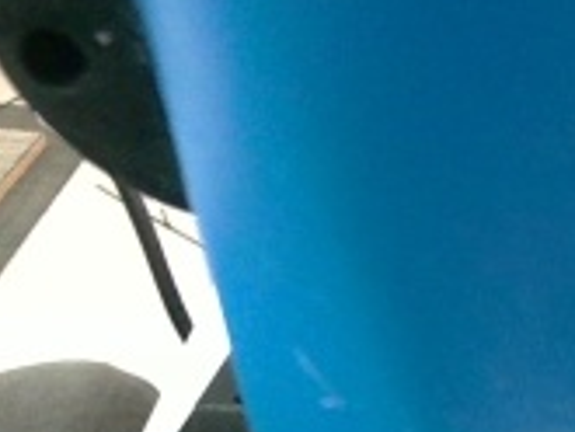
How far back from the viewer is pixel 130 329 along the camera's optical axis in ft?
5.130

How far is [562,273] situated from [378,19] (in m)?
0.017

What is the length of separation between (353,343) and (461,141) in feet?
0.053

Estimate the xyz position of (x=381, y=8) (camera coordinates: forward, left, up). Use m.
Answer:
(0.036, -0.005, 0.010)

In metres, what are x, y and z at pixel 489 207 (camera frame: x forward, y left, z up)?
(0.040, -0.011, 0.001)

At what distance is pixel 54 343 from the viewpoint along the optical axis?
1559 millimetres

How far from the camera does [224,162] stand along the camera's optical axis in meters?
0.045

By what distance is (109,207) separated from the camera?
6.214 feet

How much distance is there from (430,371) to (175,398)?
1.094 feet

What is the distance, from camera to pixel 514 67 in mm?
36

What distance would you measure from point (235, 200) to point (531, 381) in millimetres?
21

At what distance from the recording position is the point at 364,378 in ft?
0.163

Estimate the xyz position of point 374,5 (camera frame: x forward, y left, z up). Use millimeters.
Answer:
(36, -4, 10)

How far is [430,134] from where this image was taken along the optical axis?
39 mm

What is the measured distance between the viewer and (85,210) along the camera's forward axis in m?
1.895

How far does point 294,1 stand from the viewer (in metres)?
0.037
